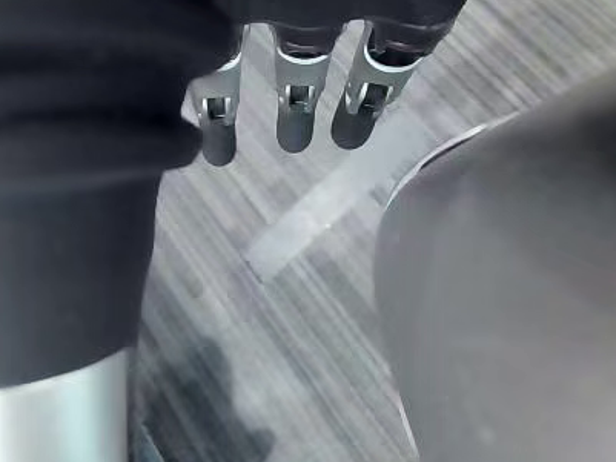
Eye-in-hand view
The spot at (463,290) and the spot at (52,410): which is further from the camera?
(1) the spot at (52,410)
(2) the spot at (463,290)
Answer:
(2)
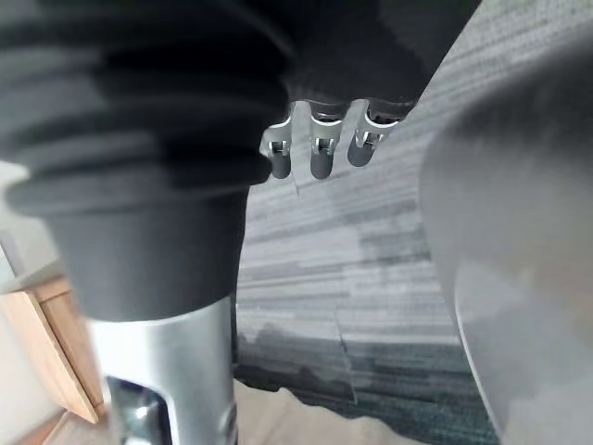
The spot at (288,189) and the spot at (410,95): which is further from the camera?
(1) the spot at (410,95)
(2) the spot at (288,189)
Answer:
(2)
